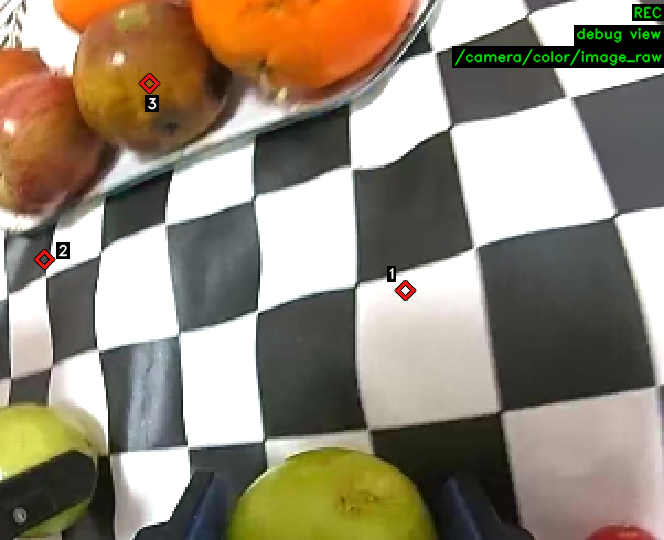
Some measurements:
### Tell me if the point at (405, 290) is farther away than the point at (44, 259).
No.

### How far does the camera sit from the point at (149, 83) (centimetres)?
16.7

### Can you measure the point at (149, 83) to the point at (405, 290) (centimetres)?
11.9

